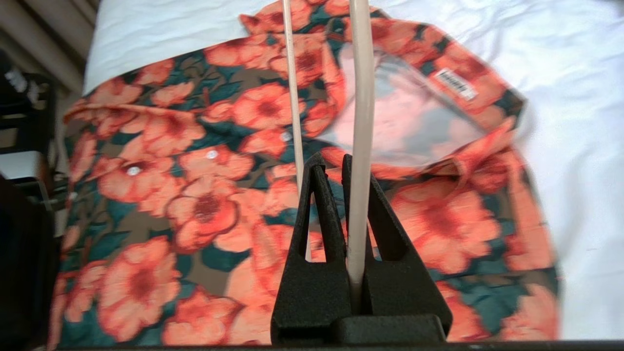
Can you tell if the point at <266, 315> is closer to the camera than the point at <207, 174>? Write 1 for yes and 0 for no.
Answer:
1
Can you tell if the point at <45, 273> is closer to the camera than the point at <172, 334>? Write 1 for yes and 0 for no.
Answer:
0
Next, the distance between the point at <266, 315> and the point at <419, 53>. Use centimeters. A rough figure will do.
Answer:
36 cm
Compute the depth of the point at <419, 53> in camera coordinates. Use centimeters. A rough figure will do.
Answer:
41 cm
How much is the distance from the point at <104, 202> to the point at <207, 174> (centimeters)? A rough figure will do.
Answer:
14 cm
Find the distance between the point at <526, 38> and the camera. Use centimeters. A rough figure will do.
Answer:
41 cm
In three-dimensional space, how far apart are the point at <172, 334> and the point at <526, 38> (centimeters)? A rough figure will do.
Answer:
54 cm
